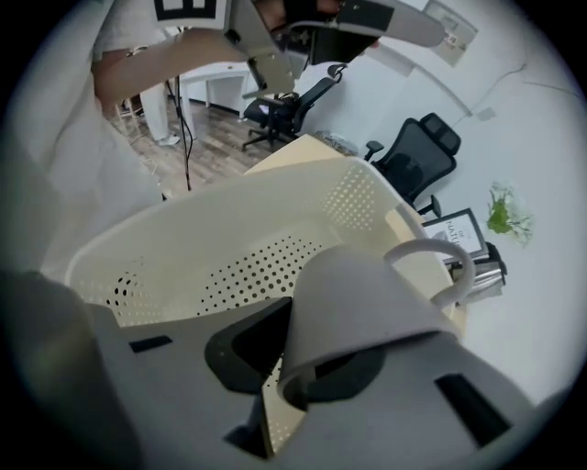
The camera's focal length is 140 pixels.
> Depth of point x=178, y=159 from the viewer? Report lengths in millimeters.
1179 mm
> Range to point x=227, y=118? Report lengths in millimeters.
1676 mm
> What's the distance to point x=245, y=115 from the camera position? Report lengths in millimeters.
1123 mm
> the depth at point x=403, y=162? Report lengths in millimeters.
882 mm
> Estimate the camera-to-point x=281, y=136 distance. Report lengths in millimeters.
1583 mm
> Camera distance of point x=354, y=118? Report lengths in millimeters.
1191 mm
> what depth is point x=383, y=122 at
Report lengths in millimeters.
1062 mm
